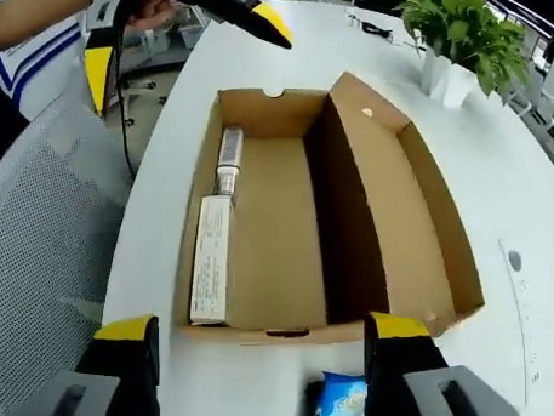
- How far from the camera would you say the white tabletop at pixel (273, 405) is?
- Its depth is about 19.1 cm.
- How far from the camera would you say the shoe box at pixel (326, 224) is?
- Its depth is about 30.6 cm.
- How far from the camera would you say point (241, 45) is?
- Its depth is about 64.1 cm.
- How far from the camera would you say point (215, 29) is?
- Its depth is about 75.2 cm.
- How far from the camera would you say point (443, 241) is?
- Its depth is about 27.7 cm.
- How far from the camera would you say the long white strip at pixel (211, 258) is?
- Its depth is about 20.7 cm.
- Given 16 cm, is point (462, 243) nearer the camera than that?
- no
